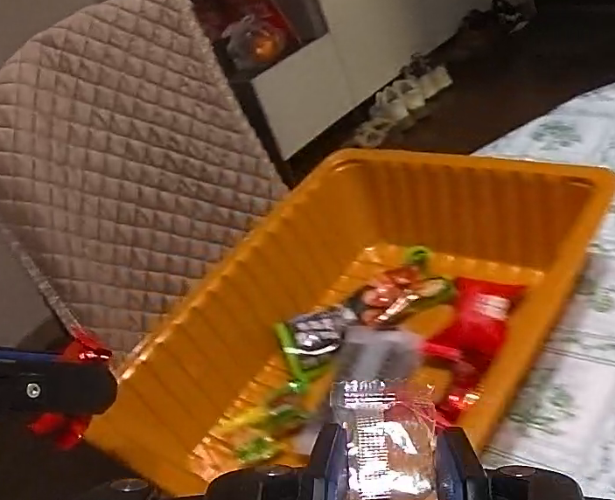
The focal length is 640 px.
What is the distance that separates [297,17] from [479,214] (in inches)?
78.37

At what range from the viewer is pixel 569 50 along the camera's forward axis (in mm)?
2492

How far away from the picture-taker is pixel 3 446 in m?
1.76

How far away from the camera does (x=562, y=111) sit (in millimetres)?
549

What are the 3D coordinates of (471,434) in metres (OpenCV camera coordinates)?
(0.063, 0.071, 0.241)

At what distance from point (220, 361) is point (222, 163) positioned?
2.018ft

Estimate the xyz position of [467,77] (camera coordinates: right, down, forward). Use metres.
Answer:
(0.644, -0.718, 2.578)

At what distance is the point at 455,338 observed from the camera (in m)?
0.35

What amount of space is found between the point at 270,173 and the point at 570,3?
255.7cm

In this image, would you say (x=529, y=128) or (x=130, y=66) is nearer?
(x=529, y=128)

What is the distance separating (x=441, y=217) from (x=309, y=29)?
195.4 centimetres

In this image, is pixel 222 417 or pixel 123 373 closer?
pixel 123 373

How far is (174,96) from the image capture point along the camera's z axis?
36.12 inches

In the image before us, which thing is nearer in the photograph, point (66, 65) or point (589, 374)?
point (589, 374)

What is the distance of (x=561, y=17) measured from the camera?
2.83 m

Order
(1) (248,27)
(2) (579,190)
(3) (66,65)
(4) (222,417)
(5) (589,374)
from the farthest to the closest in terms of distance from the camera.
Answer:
(1) (248,27) > (3) (66,65) > (4) (222,417) > (2) (579,190) > (5) (589,374)

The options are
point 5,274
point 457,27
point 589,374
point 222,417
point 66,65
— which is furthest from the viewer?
point 457,27

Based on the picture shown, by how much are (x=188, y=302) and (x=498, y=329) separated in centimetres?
18.2

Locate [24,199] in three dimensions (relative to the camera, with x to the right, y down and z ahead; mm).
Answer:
(-363, -67, 783)

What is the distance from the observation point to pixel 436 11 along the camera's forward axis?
104.43 inches

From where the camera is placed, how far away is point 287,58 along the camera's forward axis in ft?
7.15

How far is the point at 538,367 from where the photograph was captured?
0.34 m

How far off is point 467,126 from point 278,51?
0.71 meters
